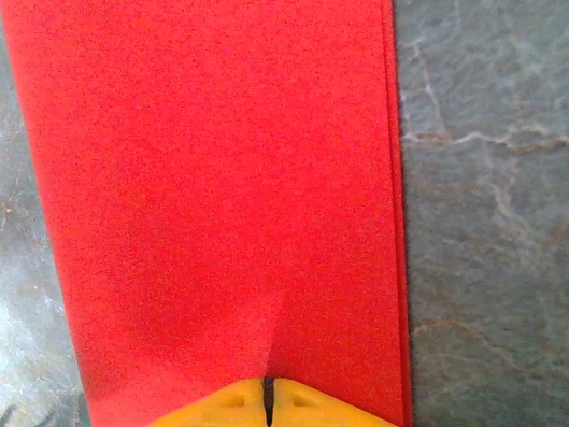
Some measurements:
The left-right offset of the paper near <205, 182> with respect to the end effector is 1.5 cm left.
To be aimed dead at the paper near <205, 182>, I should move in my camera view up.
Projected onto the approach axis, the distance from the fingertips to the paper near <205, 182> comes to 1.8 cm.
